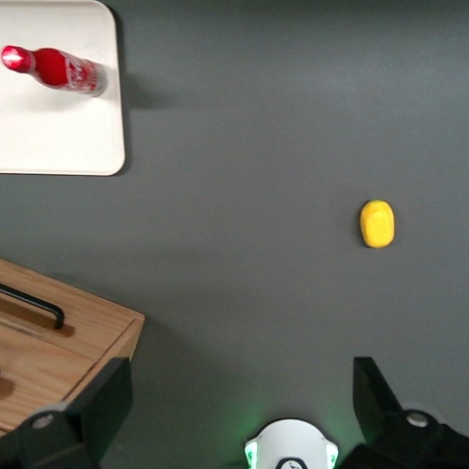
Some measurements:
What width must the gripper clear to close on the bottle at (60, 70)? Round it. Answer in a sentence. It measures about 5 centimeters.
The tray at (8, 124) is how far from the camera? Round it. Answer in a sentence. I'd say 62 centimeters.
